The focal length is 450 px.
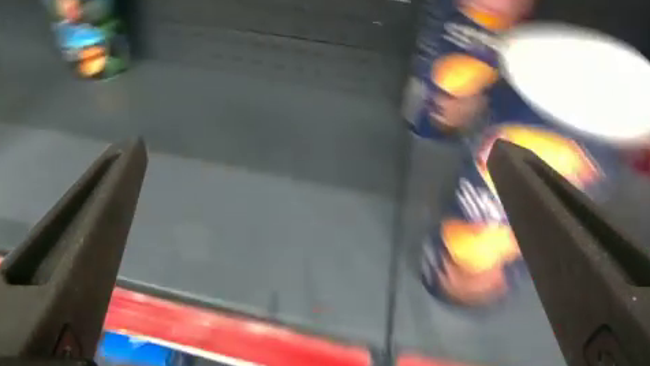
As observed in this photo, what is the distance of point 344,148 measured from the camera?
1.517 ft

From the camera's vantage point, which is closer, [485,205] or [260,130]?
[485,205]

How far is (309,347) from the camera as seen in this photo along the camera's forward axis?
341 mm

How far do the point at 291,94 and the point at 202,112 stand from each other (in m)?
0.101

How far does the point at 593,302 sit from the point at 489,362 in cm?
28.2

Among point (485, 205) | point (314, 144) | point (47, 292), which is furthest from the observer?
point (314, 144)

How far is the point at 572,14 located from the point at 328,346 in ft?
1.284

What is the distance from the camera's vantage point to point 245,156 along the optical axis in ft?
1.461

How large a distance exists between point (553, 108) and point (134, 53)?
47.7 centimetres

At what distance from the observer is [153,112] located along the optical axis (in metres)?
0.471

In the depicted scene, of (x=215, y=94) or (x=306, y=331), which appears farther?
(x=215, y=94)

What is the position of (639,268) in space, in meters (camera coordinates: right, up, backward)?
(0.057, -0.015, -0.087)

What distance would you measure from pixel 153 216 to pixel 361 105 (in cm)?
24.9

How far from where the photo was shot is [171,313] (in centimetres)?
34.6

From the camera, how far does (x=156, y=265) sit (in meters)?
0.363

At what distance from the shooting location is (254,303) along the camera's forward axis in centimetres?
35.2

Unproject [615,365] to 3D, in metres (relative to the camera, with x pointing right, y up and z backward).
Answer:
(0.049, -0.031, -0.082)

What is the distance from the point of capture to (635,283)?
8.7 cm

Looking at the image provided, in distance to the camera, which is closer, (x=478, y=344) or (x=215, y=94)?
(x=478, y=344)

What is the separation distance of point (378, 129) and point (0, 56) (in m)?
0.457

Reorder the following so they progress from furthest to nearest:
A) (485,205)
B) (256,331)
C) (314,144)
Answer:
(314,144) > (256,331) > (485,205)

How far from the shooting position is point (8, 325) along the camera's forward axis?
0.065 m

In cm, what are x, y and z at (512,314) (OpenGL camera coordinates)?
(14.2, -10.1, -36.2)
